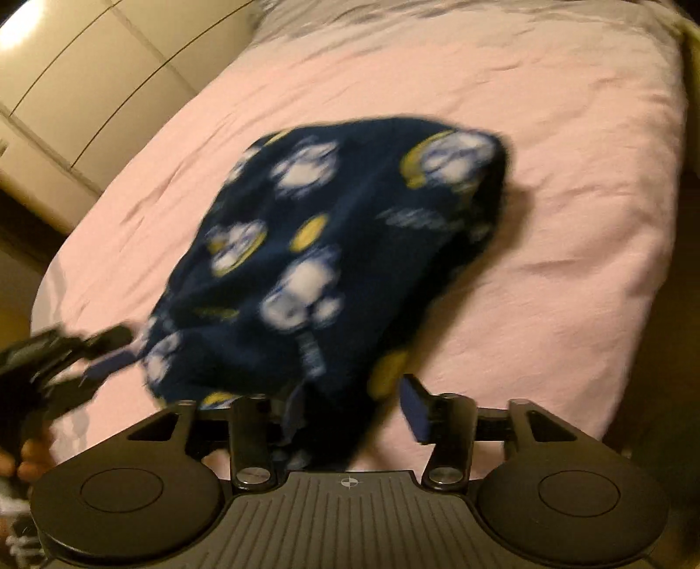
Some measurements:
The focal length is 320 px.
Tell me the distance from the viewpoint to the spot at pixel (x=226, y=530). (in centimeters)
About 4.0 cm from the camera.

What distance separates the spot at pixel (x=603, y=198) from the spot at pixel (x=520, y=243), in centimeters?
About 8.9 cm apart.

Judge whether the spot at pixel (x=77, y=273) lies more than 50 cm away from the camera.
Yes.

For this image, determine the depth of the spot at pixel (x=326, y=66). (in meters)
Close to 0.537 m.

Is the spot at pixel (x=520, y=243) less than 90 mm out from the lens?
No.

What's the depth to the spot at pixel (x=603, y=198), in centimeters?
It's roughly 18.0 cm from the lens.

